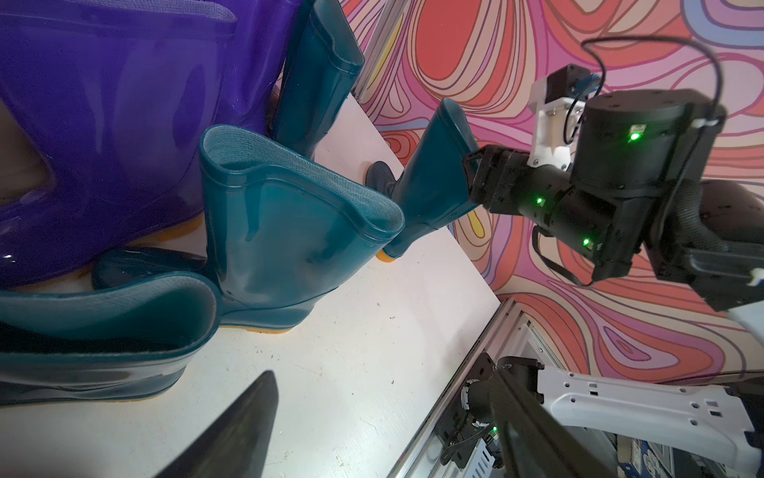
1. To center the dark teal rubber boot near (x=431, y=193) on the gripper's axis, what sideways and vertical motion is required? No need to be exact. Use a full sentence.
In the gripper's own frame, pointing the fingers straight at the dark teal rubber boot near (x=431, y=193) calls for a shift of 8 cm right and 5 cm down.
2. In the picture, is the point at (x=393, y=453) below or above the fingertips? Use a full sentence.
In the picture, the point at (x=393, y=453) is below the fingertips.
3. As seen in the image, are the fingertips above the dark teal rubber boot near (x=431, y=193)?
No.
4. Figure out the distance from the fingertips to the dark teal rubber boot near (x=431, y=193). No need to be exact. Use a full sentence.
The distance separating the dark teal rubber boot near (x=431, y=193) from the fingertips is 36 cm.
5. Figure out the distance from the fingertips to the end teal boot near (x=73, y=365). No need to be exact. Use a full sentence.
The distance separating the end teal boot near (x=73, y=365) from the fingertips is 12 cm.
